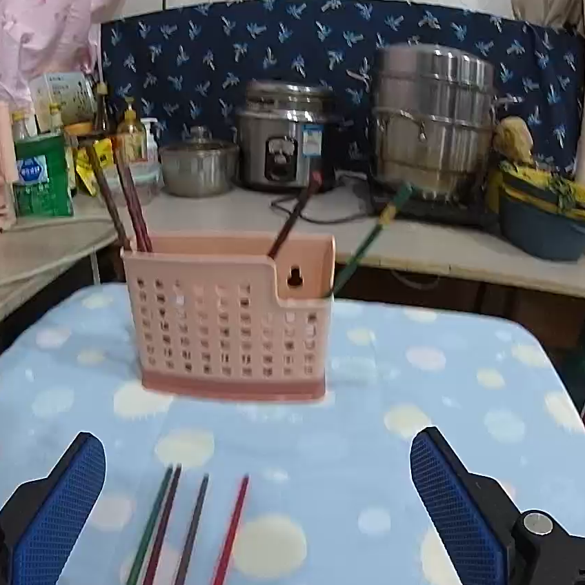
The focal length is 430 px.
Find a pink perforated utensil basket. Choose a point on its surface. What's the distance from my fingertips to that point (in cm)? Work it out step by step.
Where the fingertips would meet: pixel (263, 441), depth: about 12.9 cm
Pink perforated utensil basket: pixel (228, 322), depth: about 37.2 cm
Forward = object depth - fingertip depth = 37.2 - 12.9 = 24.3 cm
Right of the fingertips: about -2.9 cm
Down from the fingertips: about -3.7 cm
Straight-line distance = sqrt(forward^2 + right^2 + down^2) = sqrt(24.3^2 + (-2.9)^2 + (-3.7)^2) = 24.8 cm
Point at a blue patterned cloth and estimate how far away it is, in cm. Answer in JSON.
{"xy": [186, 63], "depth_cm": 108.2}
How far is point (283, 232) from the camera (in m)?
0.33
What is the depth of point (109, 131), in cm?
104.9
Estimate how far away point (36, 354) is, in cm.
46.7
